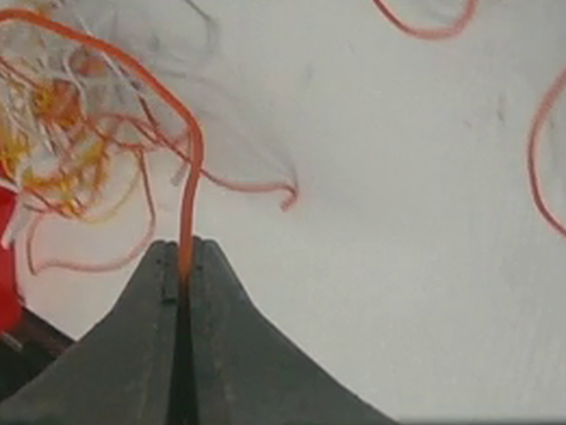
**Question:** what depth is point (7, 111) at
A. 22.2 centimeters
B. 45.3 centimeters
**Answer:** B. 45.3 centimeters

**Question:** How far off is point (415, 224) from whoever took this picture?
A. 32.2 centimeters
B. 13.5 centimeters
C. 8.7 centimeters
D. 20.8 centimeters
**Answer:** A. 32.2 centimeters

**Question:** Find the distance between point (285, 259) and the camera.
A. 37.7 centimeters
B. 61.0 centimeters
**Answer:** A. 37.7 centimeters

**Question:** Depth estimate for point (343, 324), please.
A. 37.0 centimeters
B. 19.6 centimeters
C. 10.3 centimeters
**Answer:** A. 37.0 centimeters

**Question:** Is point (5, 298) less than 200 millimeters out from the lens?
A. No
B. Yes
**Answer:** A. No

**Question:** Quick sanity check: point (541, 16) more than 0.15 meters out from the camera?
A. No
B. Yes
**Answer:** B. Yes

